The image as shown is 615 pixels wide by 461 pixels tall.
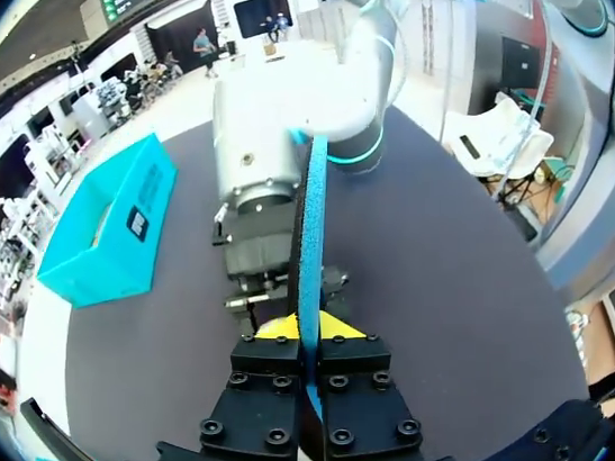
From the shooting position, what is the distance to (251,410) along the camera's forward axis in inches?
2.15

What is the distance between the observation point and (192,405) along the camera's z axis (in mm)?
228

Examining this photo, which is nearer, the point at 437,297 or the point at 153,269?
the point at 437,297

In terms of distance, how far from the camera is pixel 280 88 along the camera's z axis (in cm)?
24.8

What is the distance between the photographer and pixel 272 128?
0.24m

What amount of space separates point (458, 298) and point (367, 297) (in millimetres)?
127

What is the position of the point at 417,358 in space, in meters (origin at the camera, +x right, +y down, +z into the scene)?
(0.130, 0.154, 0.232)

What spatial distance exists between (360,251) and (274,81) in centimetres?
25.8

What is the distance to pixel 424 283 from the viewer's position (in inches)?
11.32

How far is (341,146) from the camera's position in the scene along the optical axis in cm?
27.5

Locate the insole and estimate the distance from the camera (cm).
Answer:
(313, 216), 9.6 cm

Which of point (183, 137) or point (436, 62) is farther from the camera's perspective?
point (436, 62)

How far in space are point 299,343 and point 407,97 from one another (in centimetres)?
298.5

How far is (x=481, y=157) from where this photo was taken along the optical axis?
1008mm

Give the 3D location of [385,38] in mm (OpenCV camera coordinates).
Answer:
(132, -327, 292)

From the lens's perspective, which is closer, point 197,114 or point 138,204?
point 138,204

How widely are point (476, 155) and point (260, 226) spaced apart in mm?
1346

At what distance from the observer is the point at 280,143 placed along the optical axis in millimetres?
238
